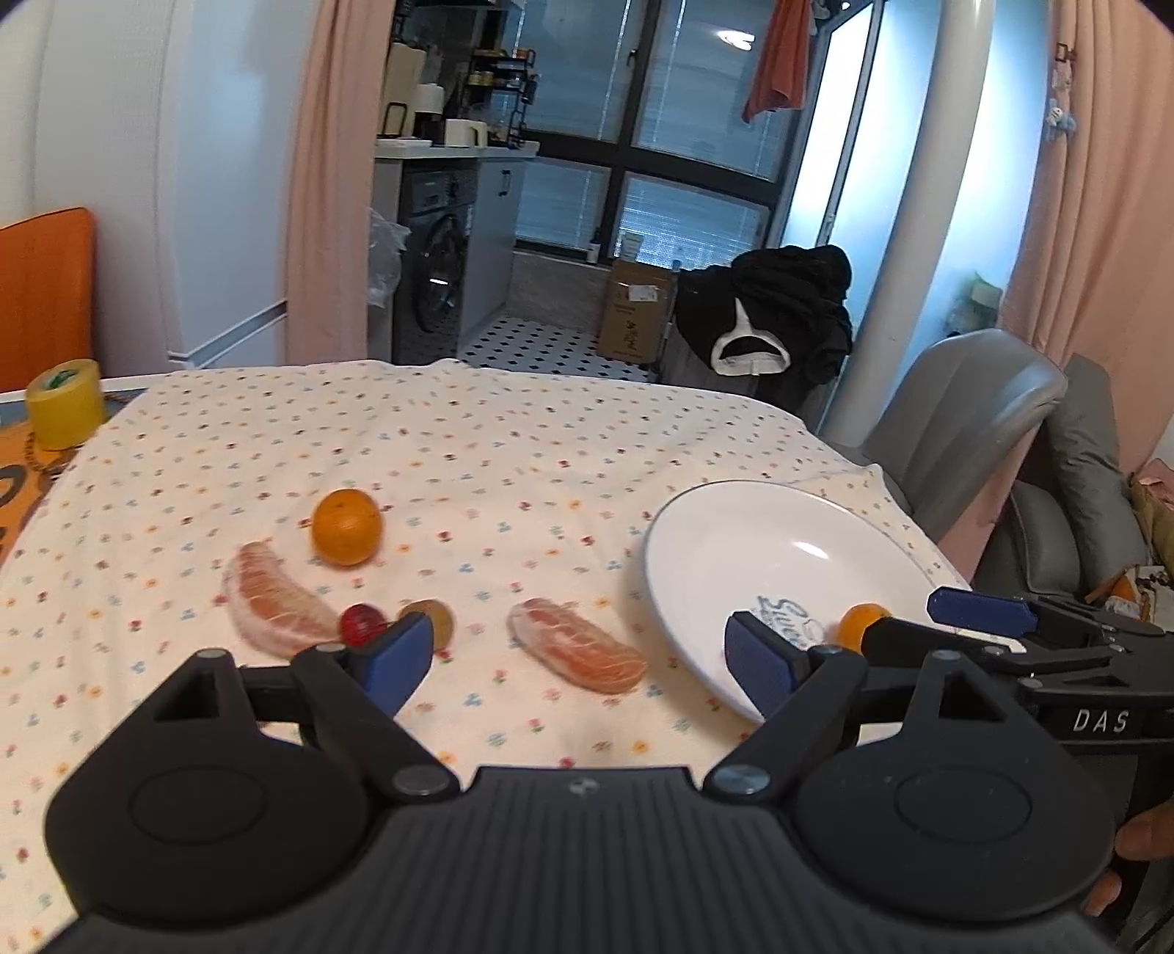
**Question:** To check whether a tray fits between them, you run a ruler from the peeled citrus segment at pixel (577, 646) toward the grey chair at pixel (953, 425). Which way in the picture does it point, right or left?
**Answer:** right

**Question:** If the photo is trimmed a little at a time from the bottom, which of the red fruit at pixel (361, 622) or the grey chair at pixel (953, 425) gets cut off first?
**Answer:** the red fruit

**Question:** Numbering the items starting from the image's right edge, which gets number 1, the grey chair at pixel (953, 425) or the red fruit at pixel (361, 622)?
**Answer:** the grey chair

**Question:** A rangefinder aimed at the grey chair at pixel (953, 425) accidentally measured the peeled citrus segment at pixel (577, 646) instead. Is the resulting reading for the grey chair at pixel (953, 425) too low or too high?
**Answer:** too low

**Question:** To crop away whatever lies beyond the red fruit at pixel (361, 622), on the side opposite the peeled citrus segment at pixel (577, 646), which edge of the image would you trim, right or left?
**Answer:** left

